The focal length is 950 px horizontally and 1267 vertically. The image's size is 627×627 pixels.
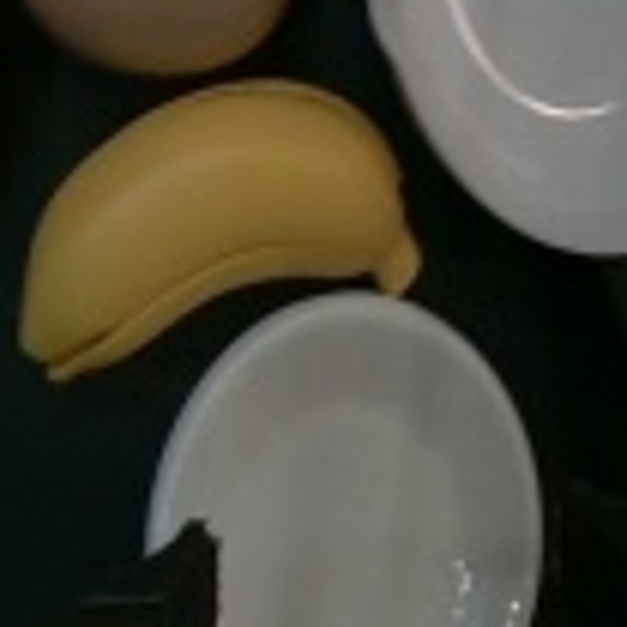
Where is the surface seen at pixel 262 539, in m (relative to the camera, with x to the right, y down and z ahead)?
(-0.012, 0.040, 0.221)

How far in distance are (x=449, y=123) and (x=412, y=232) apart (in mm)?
24

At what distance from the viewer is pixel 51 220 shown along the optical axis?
193mm

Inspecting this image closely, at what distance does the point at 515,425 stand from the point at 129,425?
0.09 m

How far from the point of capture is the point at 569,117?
0.22 m

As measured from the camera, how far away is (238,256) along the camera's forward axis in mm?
200

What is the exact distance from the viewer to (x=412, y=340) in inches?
8.57

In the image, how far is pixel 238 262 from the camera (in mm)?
201

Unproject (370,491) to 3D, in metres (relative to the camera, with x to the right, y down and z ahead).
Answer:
(0.014, 0.032, 0.224)

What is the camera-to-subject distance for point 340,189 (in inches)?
8.07

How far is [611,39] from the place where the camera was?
0.22m

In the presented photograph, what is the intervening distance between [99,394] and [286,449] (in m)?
0.04

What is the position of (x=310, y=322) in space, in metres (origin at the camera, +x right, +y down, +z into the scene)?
(0.000, 0.002, 0.213)

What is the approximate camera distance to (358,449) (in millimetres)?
222

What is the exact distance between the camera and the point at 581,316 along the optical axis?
235 millimetres

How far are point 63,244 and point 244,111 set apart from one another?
41mm

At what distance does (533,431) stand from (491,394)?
0.02m

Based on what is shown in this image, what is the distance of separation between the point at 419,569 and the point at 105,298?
0.297ft
